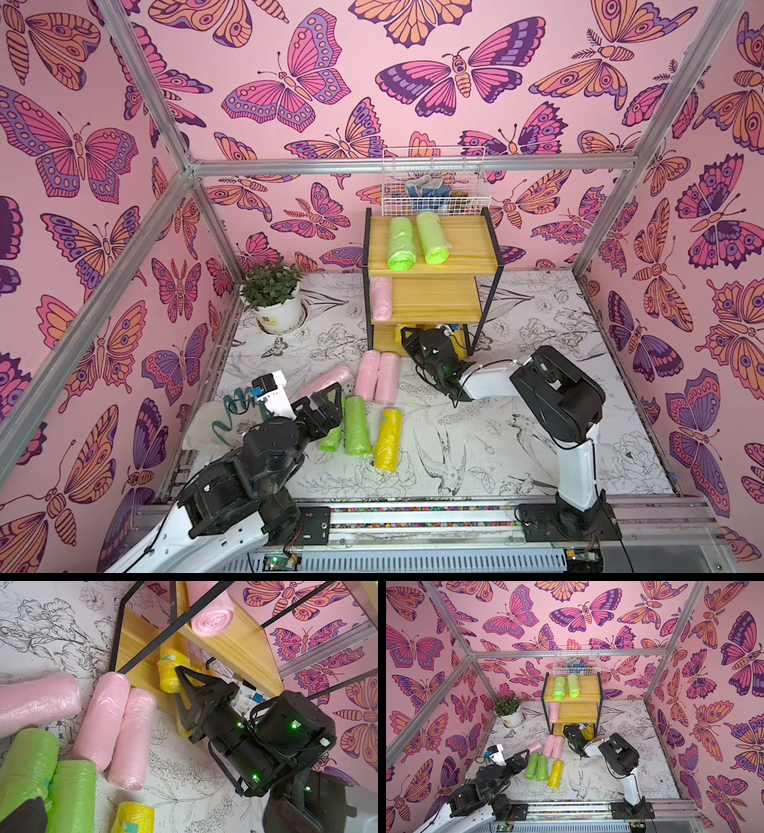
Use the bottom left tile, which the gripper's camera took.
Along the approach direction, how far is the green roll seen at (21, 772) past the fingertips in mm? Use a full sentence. The approach depth from the fingertips to the green roll seen at (21, 772) is about 103 mm.
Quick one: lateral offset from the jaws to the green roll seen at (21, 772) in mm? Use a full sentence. To line the gripper up with the green roll seen at (21, 772), it needs to move 130 mm to the left.
